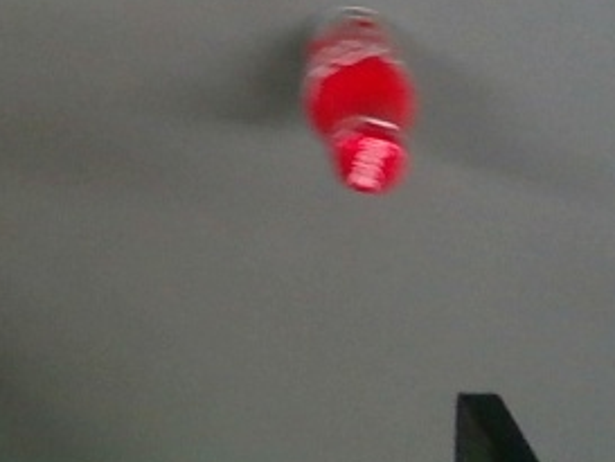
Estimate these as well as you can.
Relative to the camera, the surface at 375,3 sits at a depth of 0.514 m.
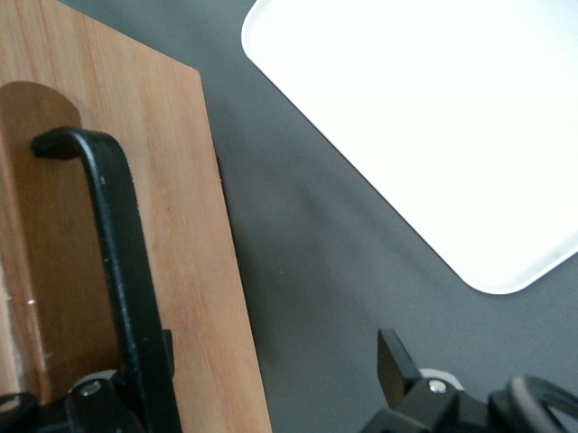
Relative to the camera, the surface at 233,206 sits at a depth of 0.420 m.
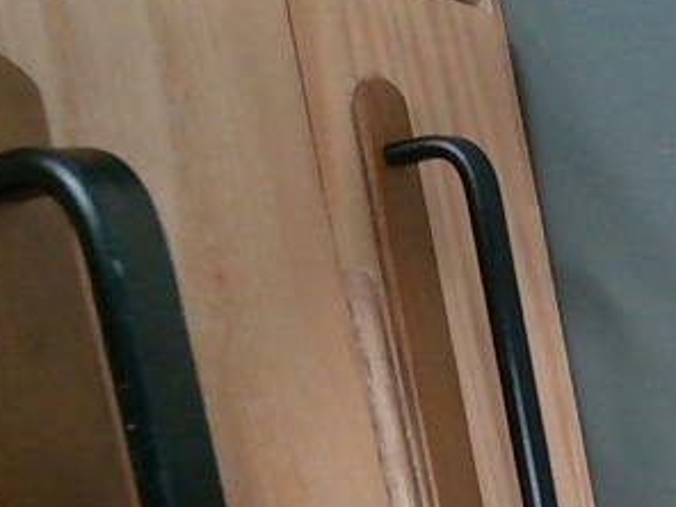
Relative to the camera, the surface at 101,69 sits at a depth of 0.190 m.
